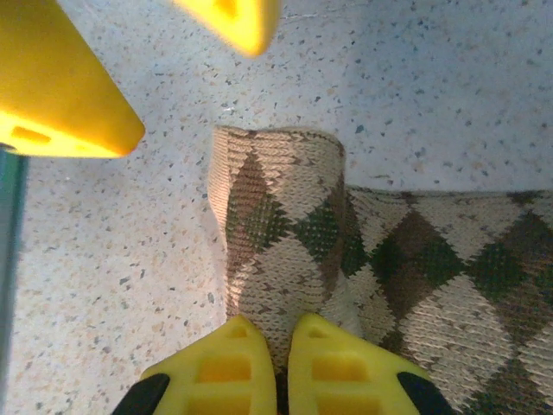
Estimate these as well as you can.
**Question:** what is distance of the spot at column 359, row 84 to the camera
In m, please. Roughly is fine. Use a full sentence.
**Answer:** From where the picture was taken, the spot at column 359, row 84 is about 0.15 m away.

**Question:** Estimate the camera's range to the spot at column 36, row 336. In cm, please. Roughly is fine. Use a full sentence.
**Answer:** In camera coordinates, the spot at column 36, row 336 has a depth of 16 cm.

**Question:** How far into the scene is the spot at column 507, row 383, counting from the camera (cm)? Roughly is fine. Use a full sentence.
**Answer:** The spot at column 507, row 383 lies at roughly 9 cm from the camera.

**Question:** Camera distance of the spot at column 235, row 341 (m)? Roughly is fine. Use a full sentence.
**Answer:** The z-distance from the camera to the spot at column 235, row 341 is 0.08 m.

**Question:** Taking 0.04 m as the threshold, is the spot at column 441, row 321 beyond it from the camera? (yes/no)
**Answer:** Yes

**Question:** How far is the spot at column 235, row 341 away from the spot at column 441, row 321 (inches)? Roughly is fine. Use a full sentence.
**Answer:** The real-world distance between the spot at column 235, row 341 and the spot at column 441, row 321 is approximately 3 in.

